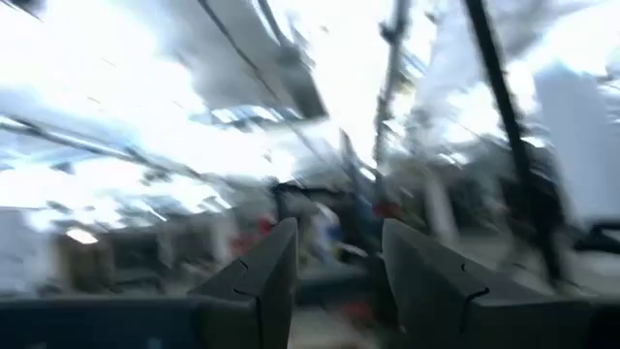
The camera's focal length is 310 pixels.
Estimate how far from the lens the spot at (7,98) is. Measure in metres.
2.60 meters.

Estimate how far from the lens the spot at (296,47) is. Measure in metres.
2.58 meters.

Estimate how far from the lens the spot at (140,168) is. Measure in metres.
3.65 meters.

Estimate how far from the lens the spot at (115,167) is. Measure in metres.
3.60 meters.

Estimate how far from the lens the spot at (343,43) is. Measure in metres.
2.60 meters.

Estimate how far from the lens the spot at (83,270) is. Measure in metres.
3.28 meters.

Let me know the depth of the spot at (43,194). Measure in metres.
3.36 meters.

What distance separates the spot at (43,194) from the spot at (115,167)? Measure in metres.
0.75 meters.

